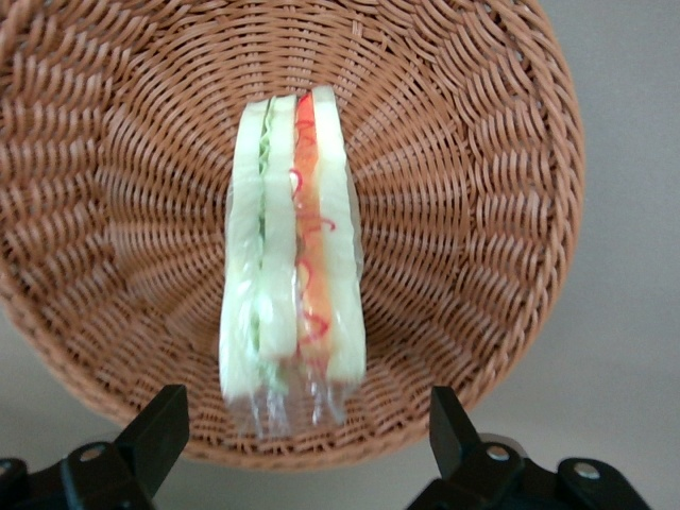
> what is distance of the point at (290, 206) to the camera
Answer in cm. Roughly is fine. Digits only.
17
> Along the viewing direction, how far away is the point at (262, 435) (cm)? Roughly is fine. Digits only.
15
> I want to know how far the point at (394, 457) is from the camera. Answer in cm. Roughly is fine. Digits only.
30
> I'd like to know the distance between the point at (26, 183) and the point at (290, 206). Answer in cm. Roughly is fine. Digits only.
14
